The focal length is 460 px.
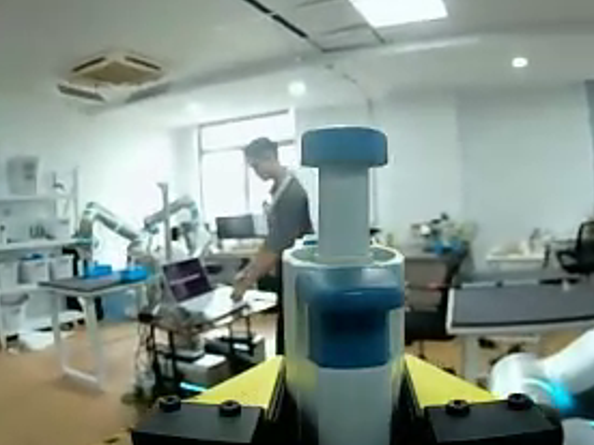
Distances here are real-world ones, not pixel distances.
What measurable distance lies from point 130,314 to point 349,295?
535.2cm

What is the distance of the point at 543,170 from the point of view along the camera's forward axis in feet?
14.988

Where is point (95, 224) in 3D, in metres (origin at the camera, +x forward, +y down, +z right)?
(2.990, 0.033, -1.411)

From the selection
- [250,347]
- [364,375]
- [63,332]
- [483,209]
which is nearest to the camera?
[364,375]

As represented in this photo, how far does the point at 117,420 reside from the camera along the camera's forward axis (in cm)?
247.4

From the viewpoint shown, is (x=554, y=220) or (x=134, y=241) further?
(x=554, y=220)

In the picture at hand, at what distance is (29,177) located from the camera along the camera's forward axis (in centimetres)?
417.4

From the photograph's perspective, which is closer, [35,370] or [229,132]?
[35,370]

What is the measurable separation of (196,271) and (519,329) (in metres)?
1.689

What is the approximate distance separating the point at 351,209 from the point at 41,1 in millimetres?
3193

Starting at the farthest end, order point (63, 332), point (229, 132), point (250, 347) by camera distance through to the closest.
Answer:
point (229, 132) > point (63, 332) > point (250, 347)

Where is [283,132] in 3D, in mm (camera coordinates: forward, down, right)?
(5829, -1161, -187)

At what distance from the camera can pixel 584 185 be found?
440.2cm

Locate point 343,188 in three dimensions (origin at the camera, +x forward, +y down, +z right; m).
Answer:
(0.087, -0.007, 0.009)

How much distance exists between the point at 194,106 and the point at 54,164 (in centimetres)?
182.8

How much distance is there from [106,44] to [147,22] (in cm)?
55.8

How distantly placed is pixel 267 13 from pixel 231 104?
2390 mm

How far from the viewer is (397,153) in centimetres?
522.0

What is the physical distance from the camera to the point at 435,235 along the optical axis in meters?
4.057

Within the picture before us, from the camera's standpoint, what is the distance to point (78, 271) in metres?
4.601

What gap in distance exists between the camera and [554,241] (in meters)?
4.212

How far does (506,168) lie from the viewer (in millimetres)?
4727
